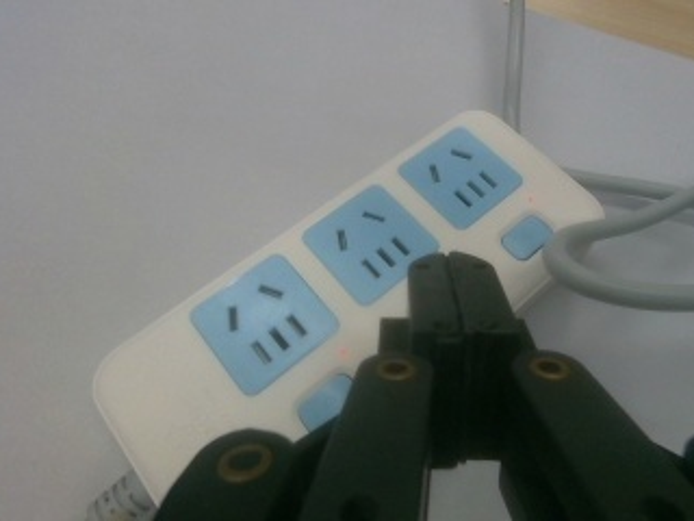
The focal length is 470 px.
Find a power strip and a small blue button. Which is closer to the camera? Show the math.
Power strip: at (243, 363), depth ≈ 13.6 cm
Small blue button: at (525, 239), depth ≈ 15.9 cm
Compare the depths: 13.6 < 15.9
Answer: power strip
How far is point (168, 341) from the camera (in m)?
0.138
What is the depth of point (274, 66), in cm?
22.7
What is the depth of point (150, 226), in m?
0.187
